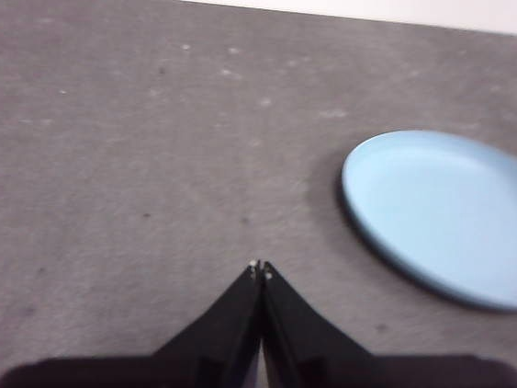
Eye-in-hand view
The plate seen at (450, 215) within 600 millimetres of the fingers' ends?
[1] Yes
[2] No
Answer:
[1]
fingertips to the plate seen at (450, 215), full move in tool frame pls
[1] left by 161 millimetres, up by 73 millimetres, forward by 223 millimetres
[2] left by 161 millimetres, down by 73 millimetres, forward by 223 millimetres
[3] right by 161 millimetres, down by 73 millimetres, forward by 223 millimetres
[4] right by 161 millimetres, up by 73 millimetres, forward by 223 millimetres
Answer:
[3]
